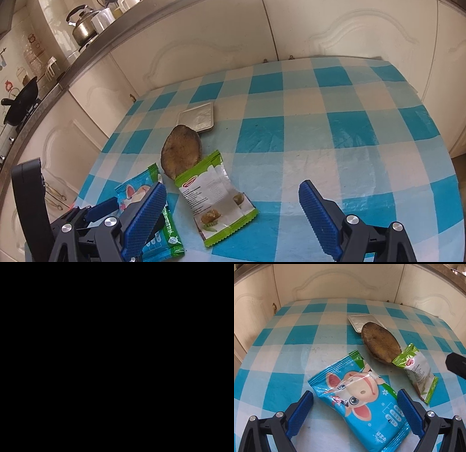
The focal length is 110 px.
[INFO] distance camera to the blue-checked tablecloth at x=288, y=360: 14.8cm
[INFO] the point at x=280, y=313 z-depth: 24.4cm
[INFO] the cartoon cow at x=362, y=398 depth value: 10.5cm
[INFO] the brown oval peel at x=380, y=342 vs the green-and-white wrapper at x=417, y=369 nearer: the green-and-white wrapper
